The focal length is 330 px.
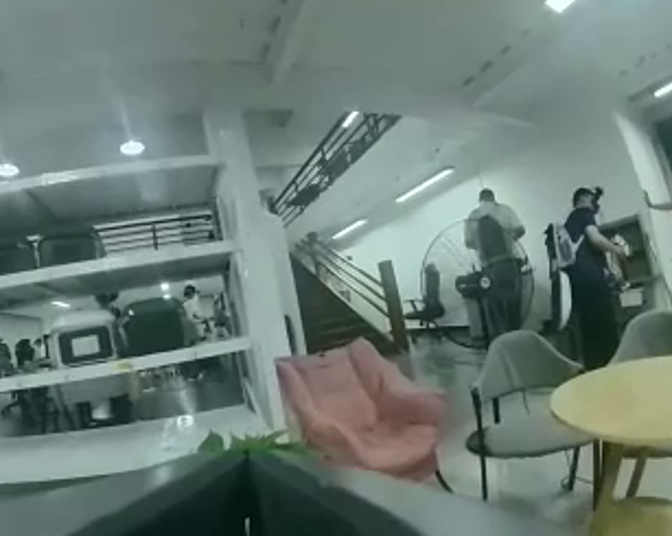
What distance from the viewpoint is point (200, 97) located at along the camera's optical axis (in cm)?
197.5

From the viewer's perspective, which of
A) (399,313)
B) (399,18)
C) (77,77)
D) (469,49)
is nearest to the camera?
(77,77)

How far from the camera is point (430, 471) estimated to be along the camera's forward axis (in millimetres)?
1386

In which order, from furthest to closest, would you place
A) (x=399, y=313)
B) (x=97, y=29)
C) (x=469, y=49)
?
(x=399, y=313), (x=469, y=49), (x=97, y=29)

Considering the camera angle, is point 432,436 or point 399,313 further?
point 399,313

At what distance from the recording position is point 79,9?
1.174m

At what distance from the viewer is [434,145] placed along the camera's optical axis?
14.386 ft

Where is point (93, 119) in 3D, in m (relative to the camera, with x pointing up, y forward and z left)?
(1.041, 1.709, 1.545)

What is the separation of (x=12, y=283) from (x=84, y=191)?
1.846 feet

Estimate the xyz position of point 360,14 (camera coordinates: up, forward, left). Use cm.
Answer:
(168.4, 197.2, -24.0)

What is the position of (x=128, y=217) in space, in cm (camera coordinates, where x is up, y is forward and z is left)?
(32.1, 168.8, 121.0)

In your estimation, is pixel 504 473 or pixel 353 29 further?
pixel 353 29

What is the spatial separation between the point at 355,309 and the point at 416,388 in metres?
3.455

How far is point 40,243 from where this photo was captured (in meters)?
1.055

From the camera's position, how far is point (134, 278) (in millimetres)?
1412

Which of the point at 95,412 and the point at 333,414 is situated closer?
the point at 333,414

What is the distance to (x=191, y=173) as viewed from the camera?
1.459 metres

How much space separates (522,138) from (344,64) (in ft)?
8.130

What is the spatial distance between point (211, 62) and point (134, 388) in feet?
9.055

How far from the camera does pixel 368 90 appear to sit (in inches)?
102.42

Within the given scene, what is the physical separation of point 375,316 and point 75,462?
13.873 ft

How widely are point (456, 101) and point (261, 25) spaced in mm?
2022

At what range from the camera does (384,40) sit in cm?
227.9
